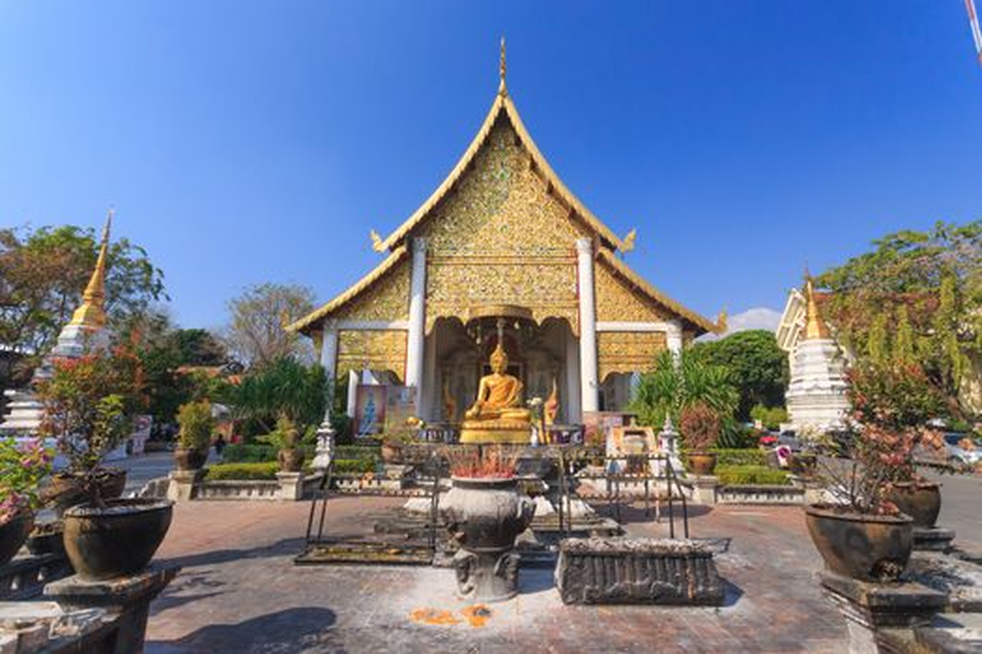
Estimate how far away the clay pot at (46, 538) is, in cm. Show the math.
Edges: (25, 545), (63, 545)
Actual size ≈ 32.0 cm
Apparent size = 63 − 25 = 38 px
Focal length ≈ 530 px
Depth = focal length × actual size / apparent size = 530 × 32.0 / 38 = 446.3 cm
